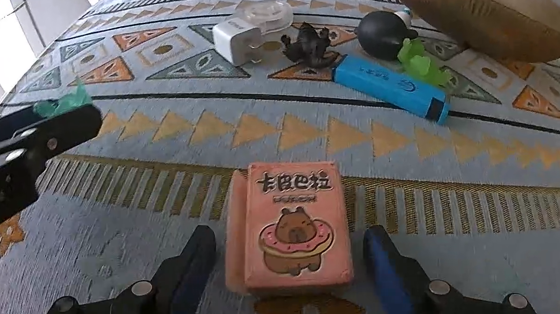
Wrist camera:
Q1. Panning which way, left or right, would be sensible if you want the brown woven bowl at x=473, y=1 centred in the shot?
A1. right

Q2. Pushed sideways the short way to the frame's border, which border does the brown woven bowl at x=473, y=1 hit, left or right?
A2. right

